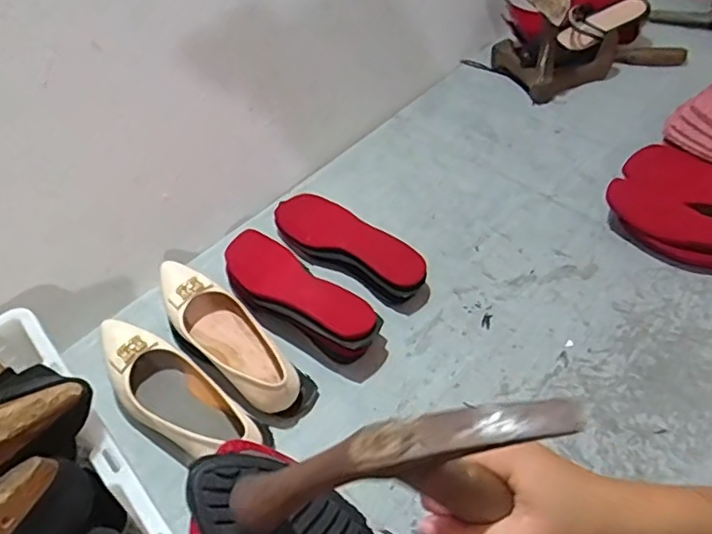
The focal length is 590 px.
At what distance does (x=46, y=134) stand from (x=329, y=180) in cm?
39.6

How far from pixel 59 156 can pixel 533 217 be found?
24.31 inches

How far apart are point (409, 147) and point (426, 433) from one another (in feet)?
2.540

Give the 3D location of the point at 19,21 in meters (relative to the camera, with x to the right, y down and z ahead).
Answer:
(-0.323, -0.236, 0.555)

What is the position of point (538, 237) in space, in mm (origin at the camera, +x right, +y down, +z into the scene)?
(252, -40, 812)

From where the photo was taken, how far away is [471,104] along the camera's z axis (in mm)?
1006

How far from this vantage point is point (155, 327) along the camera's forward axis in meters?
0.795

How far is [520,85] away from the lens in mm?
1041

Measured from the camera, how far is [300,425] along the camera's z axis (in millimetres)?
670

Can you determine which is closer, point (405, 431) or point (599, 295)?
point (405, 431)

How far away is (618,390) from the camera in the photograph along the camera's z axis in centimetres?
65.1

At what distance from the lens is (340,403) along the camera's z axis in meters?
0.684

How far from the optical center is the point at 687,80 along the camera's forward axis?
1017 mm

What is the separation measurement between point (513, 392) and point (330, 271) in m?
0.291

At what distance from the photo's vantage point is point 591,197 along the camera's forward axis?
2.778ft

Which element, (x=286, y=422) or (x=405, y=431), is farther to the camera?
(x=286, y=422)

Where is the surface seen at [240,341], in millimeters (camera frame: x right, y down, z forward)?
(-144, 93, 734)

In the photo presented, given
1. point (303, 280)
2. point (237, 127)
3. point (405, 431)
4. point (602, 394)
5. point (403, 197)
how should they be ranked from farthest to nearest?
point (403, 197) → point (237, 127) → point (303, 280) → point (602, 394) → point (405, 431)

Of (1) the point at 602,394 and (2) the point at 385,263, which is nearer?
(1) the point at 602,394

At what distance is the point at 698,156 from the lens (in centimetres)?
82.3

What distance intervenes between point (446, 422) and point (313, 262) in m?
0.589

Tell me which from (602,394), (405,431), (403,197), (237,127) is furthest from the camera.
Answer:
(403,197)

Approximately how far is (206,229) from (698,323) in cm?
65.0
